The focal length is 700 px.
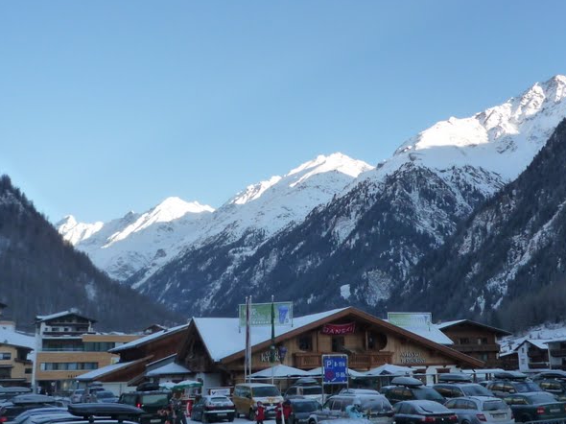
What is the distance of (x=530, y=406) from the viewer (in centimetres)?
2717

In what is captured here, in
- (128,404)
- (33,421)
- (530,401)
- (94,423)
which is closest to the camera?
(94,423)

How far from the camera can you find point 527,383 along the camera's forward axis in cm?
4124

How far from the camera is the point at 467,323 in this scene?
7857cm

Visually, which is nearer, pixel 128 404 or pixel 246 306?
pixel 128 404

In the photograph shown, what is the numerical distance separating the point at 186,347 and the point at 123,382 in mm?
12609

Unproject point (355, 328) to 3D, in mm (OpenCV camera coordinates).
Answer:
(5768, 9220, 55556)

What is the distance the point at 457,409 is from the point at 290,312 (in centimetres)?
2681

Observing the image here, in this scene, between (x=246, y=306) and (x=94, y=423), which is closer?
(x=94, y=423)

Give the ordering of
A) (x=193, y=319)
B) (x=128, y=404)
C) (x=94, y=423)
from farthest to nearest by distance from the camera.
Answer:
(x=193, y=319), (x=128, y=404), (x=94, y=423)

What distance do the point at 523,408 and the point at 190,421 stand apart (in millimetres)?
20722

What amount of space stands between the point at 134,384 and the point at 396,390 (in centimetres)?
4002

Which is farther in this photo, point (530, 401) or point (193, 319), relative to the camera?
point (193, 319)

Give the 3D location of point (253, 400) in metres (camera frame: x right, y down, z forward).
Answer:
(-1.54, 10.27, 38.85)

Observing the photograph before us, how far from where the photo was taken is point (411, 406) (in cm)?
2619

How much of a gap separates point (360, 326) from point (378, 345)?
2174mm

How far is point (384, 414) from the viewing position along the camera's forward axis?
26303 mm

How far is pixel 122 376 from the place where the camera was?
6890cm

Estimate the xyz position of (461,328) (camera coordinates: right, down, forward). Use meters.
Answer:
(20.23, 13.19, 78.51)

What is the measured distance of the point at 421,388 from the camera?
3362 cm

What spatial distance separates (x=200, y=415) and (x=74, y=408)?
1302 centimetres

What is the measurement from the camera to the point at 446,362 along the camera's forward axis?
189 ft

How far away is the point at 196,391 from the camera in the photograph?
49.9 m
